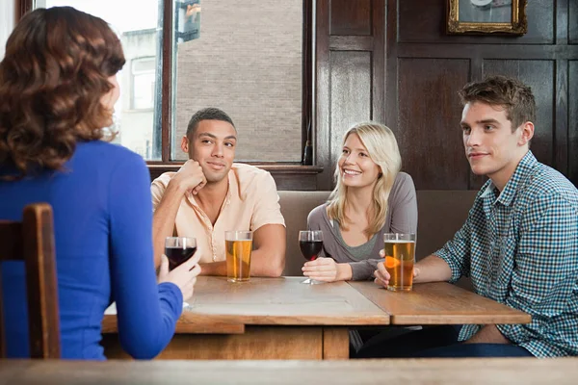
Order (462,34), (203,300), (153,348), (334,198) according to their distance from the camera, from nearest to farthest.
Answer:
1. (153,348)
2. (203,300)
3. (334,198)
4. (462,34)

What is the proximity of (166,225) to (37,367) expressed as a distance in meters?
1.82

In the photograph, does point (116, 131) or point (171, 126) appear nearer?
point (116, 131)

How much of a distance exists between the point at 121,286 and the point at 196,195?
58.5 inches

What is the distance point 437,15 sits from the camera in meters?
3.77

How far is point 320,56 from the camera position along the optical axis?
3725 mm

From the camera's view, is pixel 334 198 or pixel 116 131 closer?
pixel 116 131

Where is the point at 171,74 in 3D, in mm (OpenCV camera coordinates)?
(-694, -700, 3877)

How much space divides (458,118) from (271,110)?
118cm

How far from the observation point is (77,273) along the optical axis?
115 centimetres

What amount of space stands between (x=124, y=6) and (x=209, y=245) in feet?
6.61

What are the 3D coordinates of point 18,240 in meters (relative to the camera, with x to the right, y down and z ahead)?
(-0.39, 0.07, 0.95)

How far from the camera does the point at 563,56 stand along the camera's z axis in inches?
150

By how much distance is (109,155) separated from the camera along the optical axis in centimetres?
118

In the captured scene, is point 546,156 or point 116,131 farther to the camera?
point 546,156

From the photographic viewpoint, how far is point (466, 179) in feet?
12.5

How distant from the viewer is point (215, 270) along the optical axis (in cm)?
223

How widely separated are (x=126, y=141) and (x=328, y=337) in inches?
110

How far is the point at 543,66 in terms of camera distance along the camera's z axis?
3818 millimetres

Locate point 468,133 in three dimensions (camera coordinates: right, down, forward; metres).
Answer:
(0.61, -0.20, 2.22)

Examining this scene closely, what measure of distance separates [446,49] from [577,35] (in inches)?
30.3

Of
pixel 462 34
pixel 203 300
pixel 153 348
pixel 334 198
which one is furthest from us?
pixel 462 34

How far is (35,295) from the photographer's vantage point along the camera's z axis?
36.6 inches
